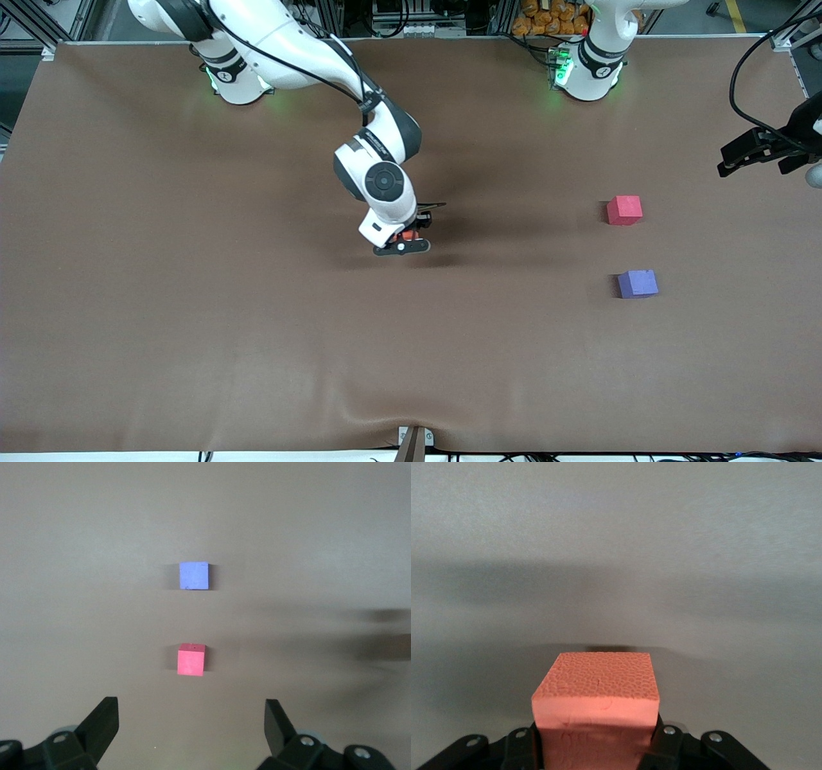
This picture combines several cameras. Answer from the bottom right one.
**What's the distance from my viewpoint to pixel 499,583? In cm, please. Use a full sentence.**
In this image, the depth of pixel 499,583 is roughly 18.3 centimeters.

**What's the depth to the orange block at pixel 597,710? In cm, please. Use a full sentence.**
Looking through the camera, the orange block at pixel 597,710 is about 11.5 centimeters away.

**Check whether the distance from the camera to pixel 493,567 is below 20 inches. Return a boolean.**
True

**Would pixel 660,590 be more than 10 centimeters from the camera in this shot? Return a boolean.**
True

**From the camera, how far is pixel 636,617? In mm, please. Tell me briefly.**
Pixel 636,617 sits 182 millimeters from the camera.

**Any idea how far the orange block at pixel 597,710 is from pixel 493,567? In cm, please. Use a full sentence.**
Measured point to point, the orange block at pixel 597,710 and pixel 493,567 are 13.2 centimeters apart.

